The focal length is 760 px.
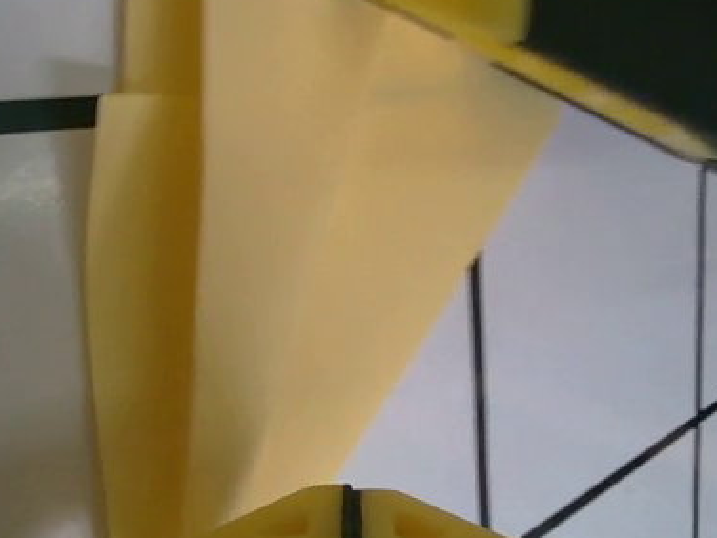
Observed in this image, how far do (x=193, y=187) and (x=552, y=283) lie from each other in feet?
0.30

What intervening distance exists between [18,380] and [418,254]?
0.07m

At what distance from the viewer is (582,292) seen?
0.579 feet

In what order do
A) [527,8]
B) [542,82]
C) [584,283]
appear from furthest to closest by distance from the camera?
[584,283] > [542,82] > [527,8]

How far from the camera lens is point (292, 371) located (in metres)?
0.12

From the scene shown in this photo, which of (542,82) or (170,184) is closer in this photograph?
(170,184)

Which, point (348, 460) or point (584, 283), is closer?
point (348, 460)

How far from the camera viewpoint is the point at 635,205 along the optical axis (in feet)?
0.62

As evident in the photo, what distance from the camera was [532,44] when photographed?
90 mm

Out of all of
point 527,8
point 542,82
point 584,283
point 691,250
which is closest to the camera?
point 527,8

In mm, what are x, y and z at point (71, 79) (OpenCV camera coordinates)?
(-36, -24, 92)

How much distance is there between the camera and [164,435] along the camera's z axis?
10.6cm

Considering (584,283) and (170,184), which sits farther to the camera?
(584,283)

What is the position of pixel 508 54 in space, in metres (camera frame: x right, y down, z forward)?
(0.022, -0.031, 0.108)

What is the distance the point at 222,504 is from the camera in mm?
114

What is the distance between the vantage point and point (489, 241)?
150 millimetres

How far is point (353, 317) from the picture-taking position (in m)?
0.13

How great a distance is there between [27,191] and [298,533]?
2.02 inches

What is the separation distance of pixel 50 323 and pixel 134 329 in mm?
11

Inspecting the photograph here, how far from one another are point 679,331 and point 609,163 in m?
0.06

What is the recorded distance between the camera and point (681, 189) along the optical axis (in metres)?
0.20

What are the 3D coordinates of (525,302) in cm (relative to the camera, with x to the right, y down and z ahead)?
(3.5, 0.7, 16.1)

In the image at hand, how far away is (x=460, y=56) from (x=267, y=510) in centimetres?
9.0
